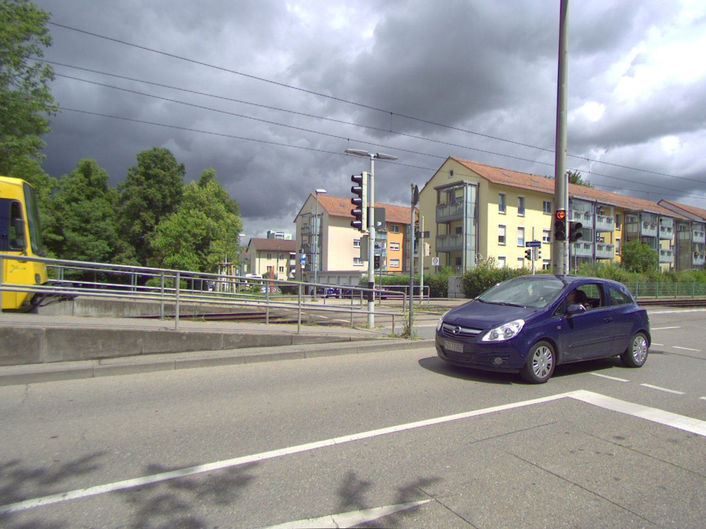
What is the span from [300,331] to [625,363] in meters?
5.63

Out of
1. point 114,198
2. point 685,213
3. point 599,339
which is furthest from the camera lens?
point 114,198

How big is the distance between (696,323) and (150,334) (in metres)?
15.0

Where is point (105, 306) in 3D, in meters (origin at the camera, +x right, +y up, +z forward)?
(-7.83, -1.26, 13.70)

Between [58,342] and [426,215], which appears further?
[426,215]

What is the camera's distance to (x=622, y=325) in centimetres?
707

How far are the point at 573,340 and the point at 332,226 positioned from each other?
189ft

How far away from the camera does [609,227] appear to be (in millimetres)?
43471

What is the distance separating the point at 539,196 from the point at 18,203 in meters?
39.5

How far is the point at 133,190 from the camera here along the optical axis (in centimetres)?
5354

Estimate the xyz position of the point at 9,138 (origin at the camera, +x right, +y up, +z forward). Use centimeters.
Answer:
(-1343, 473, 1692)

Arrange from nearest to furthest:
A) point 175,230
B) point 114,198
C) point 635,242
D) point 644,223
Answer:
point 175,230, point 635,242, point 644,223, point 114,198

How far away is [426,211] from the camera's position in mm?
42459

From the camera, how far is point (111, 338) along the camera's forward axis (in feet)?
20.6

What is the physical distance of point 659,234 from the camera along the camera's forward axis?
4915 centimetres

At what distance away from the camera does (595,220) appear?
42.3 m

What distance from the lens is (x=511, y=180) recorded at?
38.7 m

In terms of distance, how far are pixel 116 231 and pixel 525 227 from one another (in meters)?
49.2

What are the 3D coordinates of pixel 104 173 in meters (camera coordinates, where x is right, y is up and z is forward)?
(-33.93, 11.93, 59.27)

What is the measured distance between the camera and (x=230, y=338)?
715 cm

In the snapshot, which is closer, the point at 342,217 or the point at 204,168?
the point at 204,168

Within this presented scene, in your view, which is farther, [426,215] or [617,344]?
[426,215]

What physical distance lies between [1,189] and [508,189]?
1404 inches
